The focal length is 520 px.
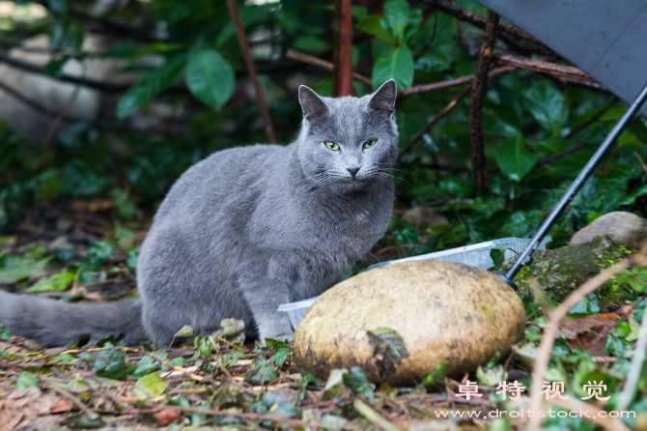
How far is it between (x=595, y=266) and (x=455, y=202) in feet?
4.49

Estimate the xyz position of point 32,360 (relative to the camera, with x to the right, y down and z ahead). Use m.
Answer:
(-1.24, 0.62, 2.23)

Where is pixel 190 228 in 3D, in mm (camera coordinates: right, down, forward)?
(-651, 64, 2574)

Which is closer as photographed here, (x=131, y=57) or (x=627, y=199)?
(x=627, y=199)

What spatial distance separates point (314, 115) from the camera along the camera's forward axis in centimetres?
238

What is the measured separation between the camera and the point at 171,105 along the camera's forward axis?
6664 mm

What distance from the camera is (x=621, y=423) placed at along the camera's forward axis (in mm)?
1237

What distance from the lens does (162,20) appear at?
4.88m

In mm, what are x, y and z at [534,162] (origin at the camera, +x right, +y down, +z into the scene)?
(1189, -296, 2957)

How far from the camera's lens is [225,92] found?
3.38 meters

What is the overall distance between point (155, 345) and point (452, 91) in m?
2.45

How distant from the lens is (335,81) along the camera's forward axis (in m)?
3.18

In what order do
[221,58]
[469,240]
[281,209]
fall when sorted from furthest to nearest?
[221,58], [469,240], [281,209]

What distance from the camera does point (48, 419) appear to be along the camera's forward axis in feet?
5.50

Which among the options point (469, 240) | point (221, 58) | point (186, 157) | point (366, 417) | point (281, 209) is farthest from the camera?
point (186, 157)

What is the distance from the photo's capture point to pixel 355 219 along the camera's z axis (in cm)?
238

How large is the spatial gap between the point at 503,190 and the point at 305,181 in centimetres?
134

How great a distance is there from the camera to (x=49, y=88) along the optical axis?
5629 mm

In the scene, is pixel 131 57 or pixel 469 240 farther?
pixel 131 57

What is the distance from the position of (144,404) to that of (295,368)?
527mm

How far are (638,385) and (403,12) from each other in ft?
7.32

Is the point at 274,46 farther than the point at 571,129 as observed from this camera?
Yes

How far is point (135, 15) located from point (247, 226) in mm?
3816
